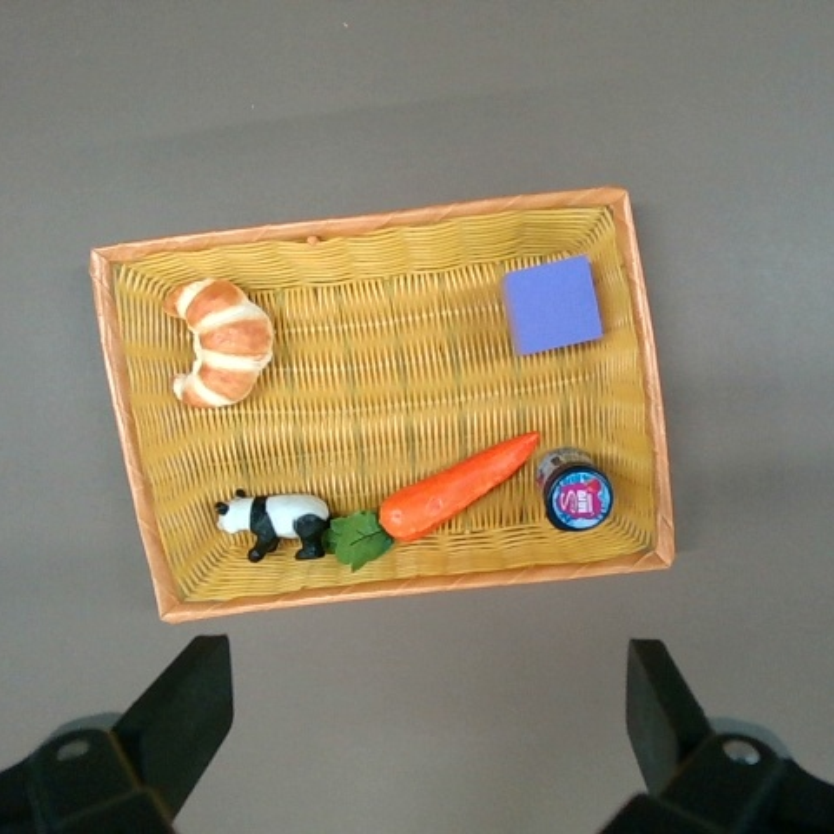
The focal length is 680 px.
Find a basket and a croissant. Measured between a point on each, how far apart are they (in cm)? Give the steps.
Basket: at (393, 377), depth ≈ 54.7 cm
Croissant: at (231, 329), depth ≈ 49.7 cm
Difference in the image plane ≈ 11.8 cm
Depth difference = 54.7 − 49.7 = 5.0 cm
Straight-line distance = √(difference in the image plane² + depth difference²) = √(11.8² + 5.0²) = 12.8 cm
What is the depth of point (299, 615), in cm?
57.0
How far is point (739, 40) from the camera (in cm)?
53.1
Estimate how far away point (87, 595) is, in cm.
56.8
